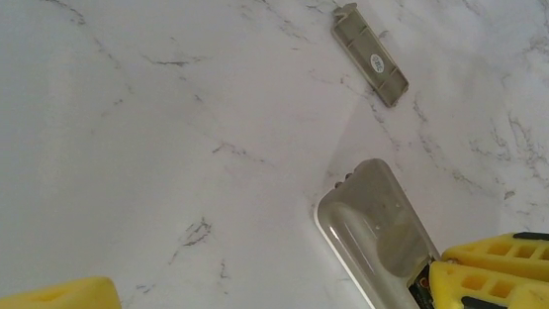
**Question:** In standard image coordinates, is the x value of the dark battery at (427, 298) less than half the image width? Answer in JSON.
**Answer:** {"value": "no"}

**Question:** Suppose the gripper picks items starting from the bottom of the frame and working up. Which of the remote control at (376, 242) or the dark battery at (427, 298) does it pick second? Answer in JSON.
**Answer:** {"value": "the remote control"}

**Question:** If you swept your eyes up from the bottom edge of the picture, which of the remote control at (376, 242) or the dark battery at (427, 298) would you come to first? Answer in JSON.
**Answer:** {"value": "the dark battery"}

